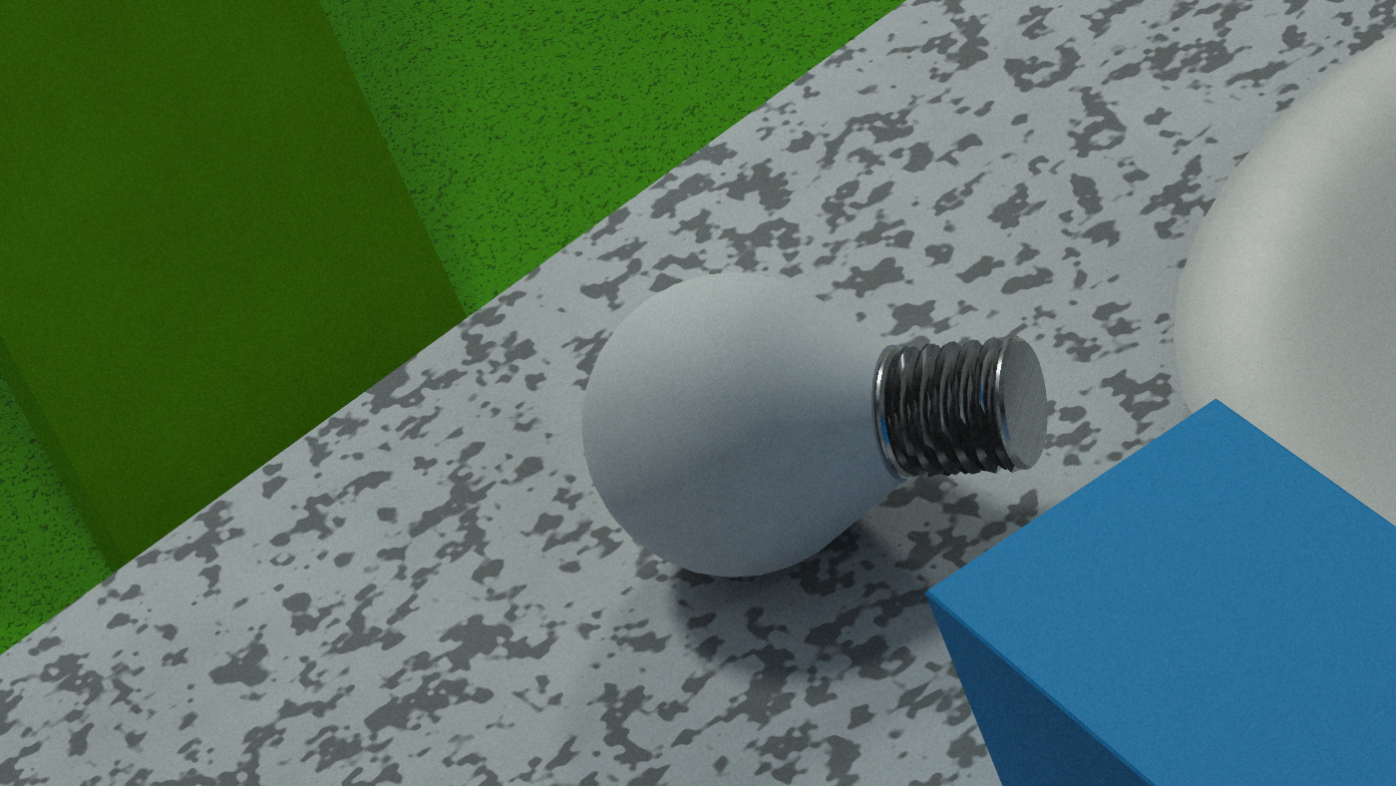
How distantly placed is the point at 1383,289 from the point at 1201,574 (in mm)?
146

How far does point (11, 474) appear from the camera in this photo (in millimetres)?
2229

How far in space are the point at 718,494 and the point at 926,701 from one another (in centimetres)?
5.5

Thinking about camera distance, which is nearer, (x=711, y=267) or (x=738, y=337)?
(x=738, y=337)

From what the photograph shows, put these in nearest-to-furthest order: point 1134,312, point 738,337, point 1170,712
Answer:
point 1170,712 → point 738,337 → point 1134,312

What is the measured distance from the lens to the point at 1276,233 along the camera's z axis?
0.837m

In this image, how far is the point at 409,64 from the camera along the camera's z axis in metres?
2.415

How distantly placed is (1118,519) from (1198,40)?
0.769ft

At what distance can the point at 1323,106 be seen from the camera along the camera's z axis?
860 mm

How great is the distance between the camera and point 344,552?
2.897ft

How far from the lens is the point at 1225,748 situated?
66.3cm

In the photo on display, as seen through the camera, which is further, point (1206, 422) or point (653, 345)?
point (653, 345)

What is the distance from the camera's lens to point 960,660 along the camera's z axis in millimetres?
721

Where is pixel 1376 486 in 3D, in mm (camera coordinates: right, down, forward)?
(123, 17, 771)

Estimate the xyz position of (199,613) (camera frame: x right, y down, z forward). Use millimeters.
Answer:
(-103, 46, 883)

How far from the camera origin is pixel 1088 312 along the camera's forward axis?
2.829ft

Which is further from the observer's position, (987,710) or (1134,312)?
(1134,312)

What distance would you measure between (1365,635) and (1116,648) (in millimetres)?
41

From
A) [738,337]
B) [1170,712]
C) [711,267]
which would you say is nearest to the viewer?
[1170,712]

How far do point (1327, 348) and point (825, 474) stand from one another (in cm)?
10.0

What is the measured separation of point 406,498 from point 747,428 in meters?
0.121

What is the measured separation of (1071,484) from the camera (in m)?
0.822

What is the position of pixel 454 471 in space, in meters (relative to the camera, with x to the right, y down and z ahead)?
(-0.051, 0.016, 0.892)
